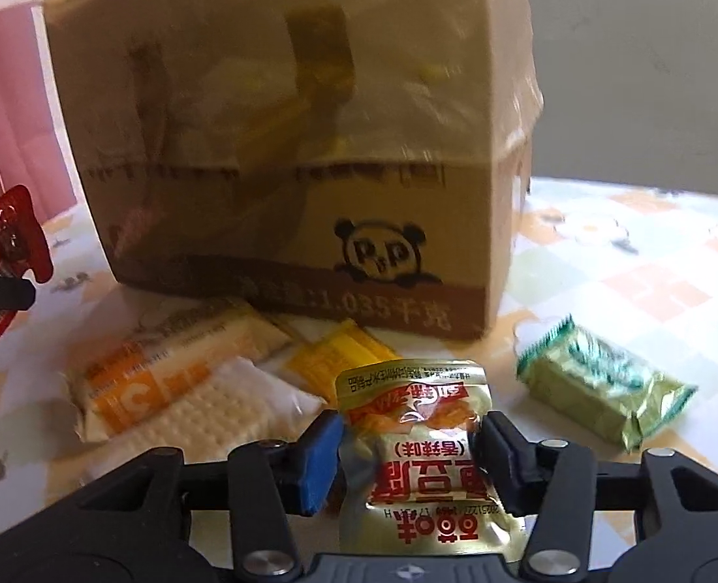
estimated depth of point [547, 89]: 124 cm
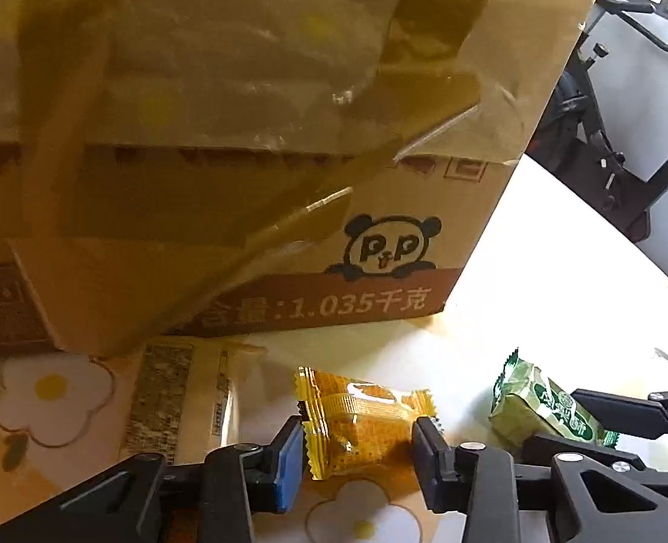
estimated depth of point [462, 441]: 18 cm
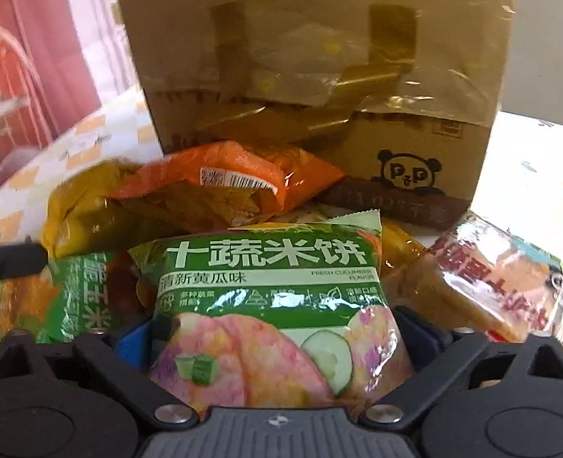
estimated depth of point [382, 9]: 17 cm
